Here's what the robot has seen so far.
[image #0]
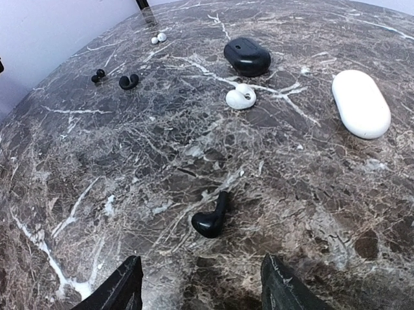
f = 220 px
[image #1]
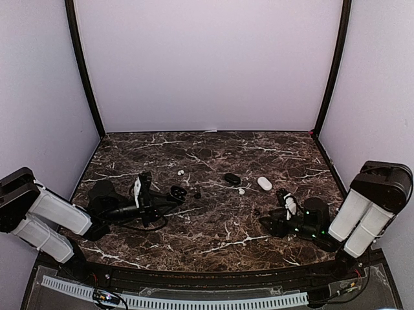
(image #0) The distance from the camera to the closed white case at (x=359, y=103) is 12.1 centimeters.
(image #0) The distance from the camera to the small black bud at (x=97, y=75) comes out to 33.0 centimeters.
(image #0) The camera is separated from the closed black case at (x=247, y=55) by 19.5 centimeters.
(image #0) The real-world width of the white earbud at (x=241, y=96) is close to 1.9 centimeters.
